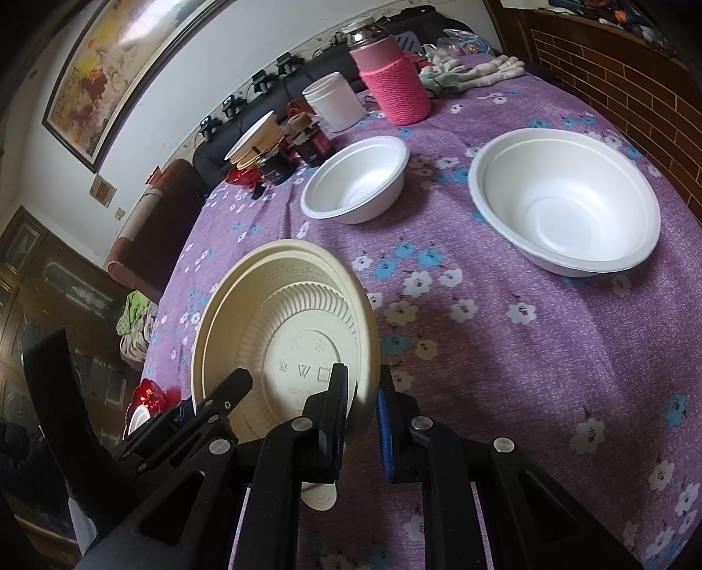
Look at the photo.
The z-distance from the camera to the spot at 330,482 is 0.065 metres.
Of the spot at 499,258 and the spot at 326,103, the one nearer the lens is the spot at 499,258.
Looking through the camera, the spot at 195,315 is about 0.396 metres away.
Between the spot at 348,103 and the spot at 485,112, the lens is nearest to the spot at 485,112.
A straight line from the spot at 195,315 to the spot at 279,158 would be 0.312 metres long.
The photo places the spot at 279,158 at a depth of 0.426 metres.
